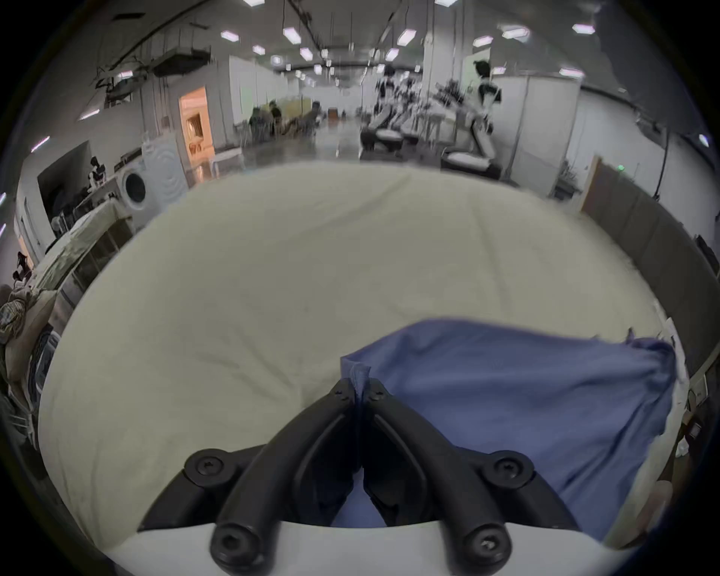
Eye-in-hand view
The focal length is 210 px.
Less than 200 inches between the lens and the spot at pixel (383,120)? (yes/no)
Yes.
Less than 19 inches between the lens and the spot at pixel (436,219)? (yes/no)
Yes.
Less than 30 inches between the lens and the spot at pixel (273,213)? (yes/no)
Yes.
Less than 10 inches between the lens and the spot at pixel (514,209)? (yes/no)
No.
